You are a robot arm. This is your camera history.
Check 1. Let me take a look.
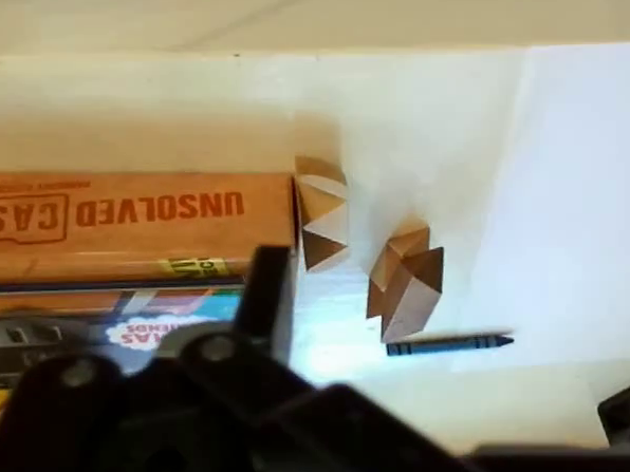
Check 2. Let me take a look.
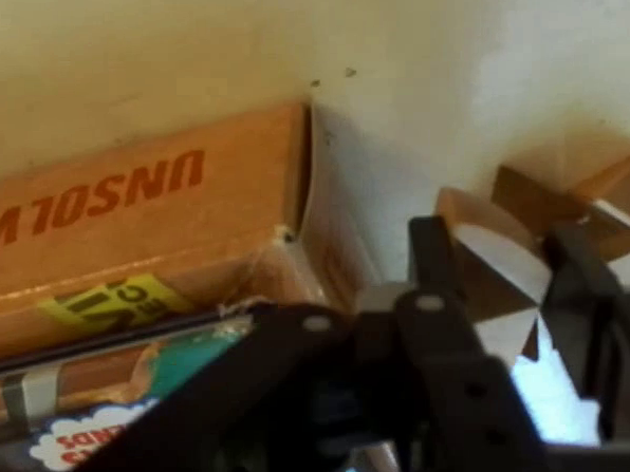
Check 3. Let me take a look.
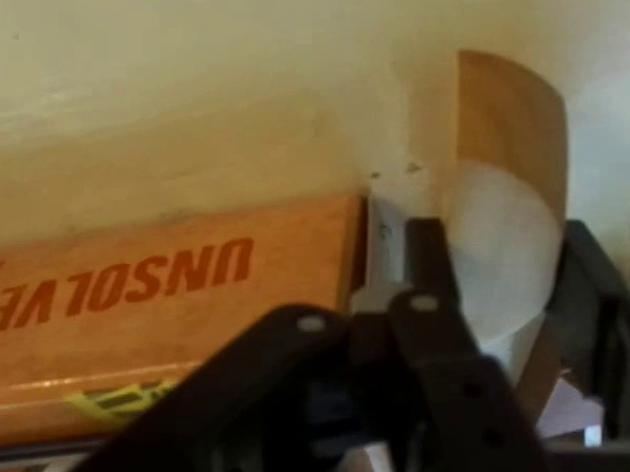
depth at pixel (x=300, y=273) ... 16.8 cm
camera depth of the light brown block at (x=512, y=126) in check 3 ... 15.1 cm
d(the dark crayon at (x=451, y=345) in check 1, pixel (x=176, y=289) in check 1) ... 22.9 cm
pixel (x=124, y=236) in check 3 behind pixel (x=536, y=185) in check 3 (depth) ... 5.2 cm
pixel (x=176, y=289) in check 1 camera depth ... 35.3 cm
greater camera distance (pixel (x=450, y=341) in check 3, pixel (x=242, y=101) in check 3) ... pixel (x=242, y=101) in check 3
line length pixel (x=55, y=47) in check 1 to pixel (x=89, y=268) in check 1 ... 9.6 cm
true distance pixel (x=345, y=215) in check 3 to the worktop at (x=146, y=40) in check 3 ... 5.9 cm
